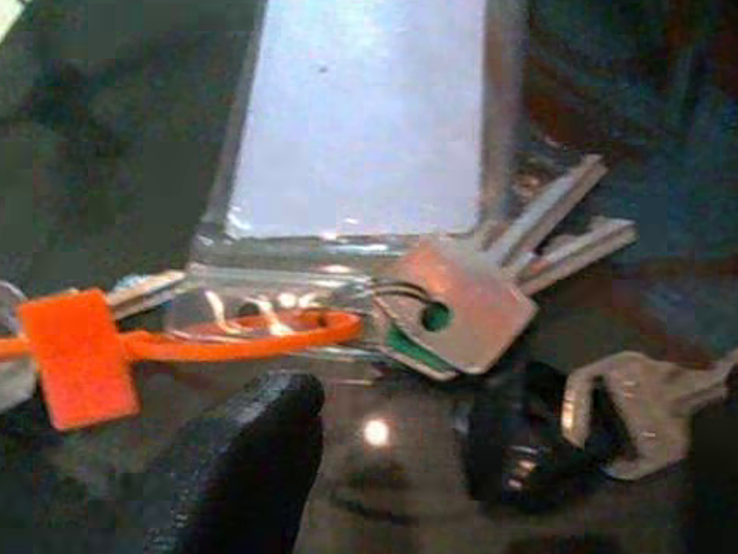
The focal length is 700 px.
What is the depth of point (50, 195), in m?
0.15
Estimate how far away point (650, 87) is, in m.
0.14
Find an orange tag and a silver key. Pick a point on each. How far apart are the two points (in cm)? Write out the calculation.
Orange tag: pixel (69, 330), depth ≈ 12.4 cm
Silver key: pixel (471, 278), depth ≈ 12.1 cm
Offset across the image ≈ 7.2 cm
Depth offset = 12.4 - 12.1 = 0.3 cm
Distance = √(offset across the image² + depth offset²) = √(7.2² + 0.3²) = 7.2 cm
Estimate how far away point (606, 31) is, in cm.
14.7
